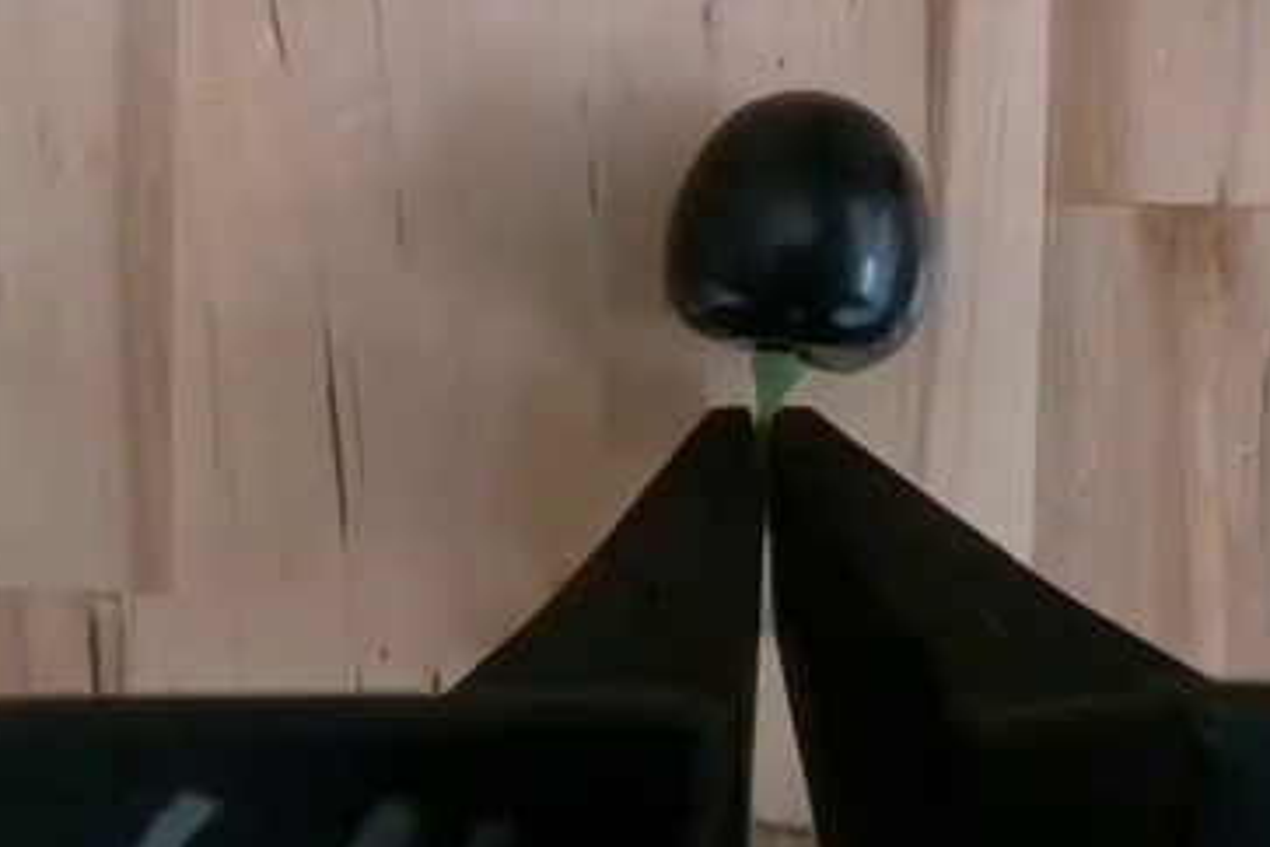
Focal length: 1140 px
**How wide does the glossy dark berry @ (802, 208) measure? Tell me briefly.**
It measures about 2.3 centimetres.

**I'd like the distance from the camera to the glossy dark berry @ (802, 208). Tell me briefly.**
I'd estimate 9.8 centimetres.

